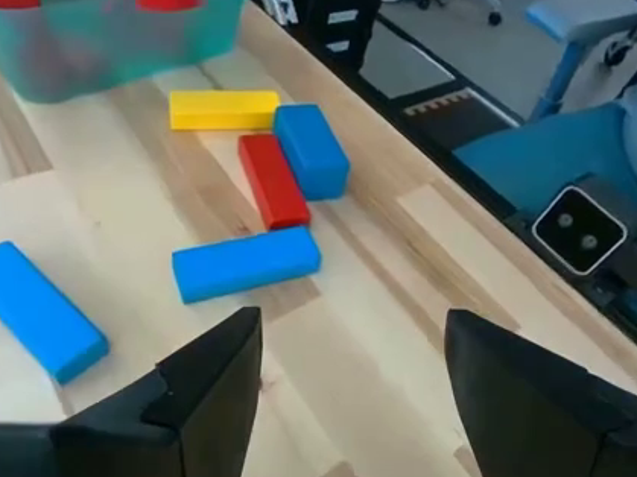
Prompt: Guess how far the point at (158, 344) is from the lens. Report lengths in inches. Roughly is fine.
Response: The depth is 9 in.

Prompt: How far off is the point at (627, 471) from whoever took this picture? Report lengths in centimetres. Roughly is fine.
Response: 5 cm from the camera.

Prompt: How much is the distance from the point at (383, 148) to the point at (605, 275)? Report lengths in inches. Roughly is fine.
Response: Approximately 6 in.

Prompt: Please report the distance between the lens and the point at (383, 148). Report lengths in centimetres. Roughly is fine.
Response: Close to 36 cm.

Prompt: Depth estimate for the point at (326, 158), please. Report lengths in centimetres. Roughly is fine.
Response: Looks like 29 cm.

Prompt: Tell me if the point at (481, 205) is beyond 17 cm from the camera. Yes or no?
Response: yes

